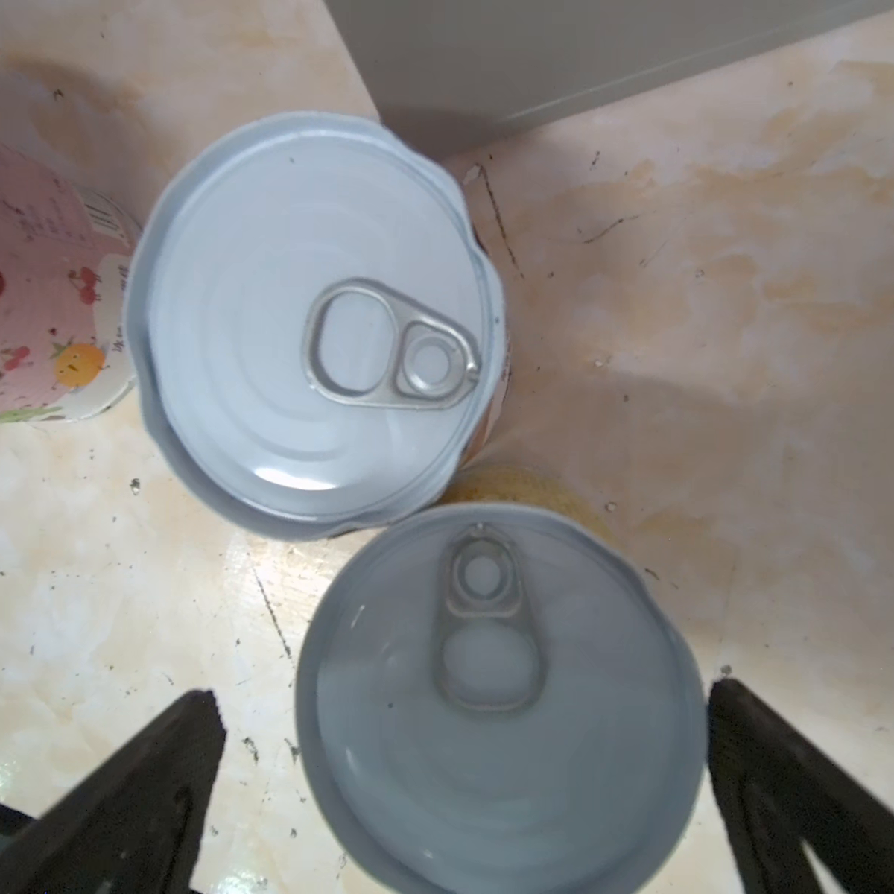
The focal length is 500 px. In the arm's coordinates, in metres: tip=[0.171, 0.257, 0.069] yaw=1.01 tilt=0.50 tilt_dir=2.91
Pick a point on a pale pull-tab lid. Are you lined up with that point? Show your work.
Pale pull-tab lid: pixel (433, 367)
Going straight down, the gripper lands at: (454, 709)
Offset right in the image ~ -0.004 m
Offset up in the image ~ 0.060 m
Image right, in the arm's axes = (cos(yaw), sin(yaw)) = (cos(1.01), sin(1.01)) = (0.532, 0.847)
Image up, in the arm's axes = (-sin(yaw), cos(yaw)) = (-0.847, 0.532)
Move = offset right * image right + offset up * image up = -0.004 * (0.532, 0.847) + 0.060 * (-0.847, 0.532) = (-0.053, 0.029) m
Target = tip + move = (0.171, 0.257) + (-0.053, 0.029) = (0.118, 0.286) m
Length of the move = sqrt((-0.053)**2 + 0.029**2) = 0.060 m
Lined up (within 0.02 m)? 0.060 >= 0.02, so no
